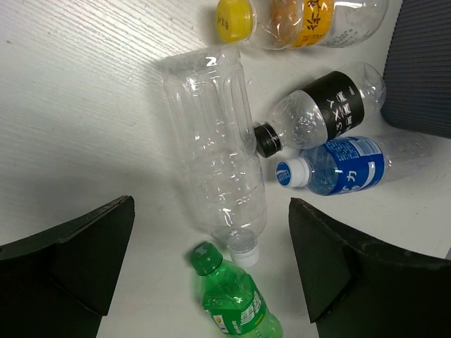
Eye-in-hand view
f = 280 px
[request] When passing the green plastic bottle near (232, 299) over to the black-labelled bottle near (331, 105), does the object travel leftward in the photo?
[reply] No
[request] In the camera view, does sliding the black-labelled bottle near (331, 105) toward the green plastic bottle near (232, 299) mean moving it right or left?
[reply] Left
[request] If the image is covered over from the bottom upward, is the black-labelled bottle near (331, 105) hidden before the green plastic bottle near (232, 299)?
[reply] No
